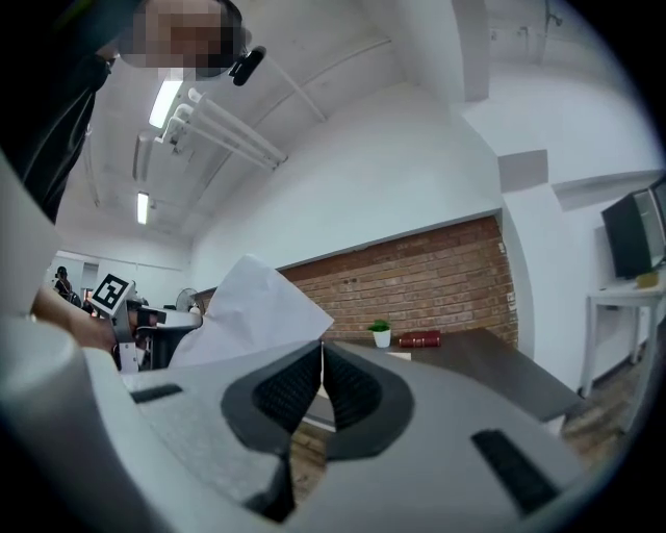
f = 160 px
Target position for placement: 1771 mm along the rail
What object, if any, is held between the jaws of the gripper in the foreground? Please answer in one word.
Nothing
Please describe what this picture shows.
A wide-angle view past a gripper's dark jaws shows a white sheet, a dark table with a small potted plant and a red object, a brick wall section, and a person whose face is blurred.
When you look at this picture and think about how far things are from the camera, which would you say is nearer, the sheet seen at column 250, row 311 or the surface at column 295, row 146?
the sheet seen at column 250, row 311
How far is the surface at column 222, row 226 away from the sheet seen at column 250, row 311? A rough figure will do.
roughly 3025 millimeters
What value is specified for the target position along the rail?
The specified target position is 1771 mm.
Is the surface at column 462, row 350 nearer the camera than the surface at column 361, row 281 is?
yes
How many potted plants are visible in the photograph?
One potted plant
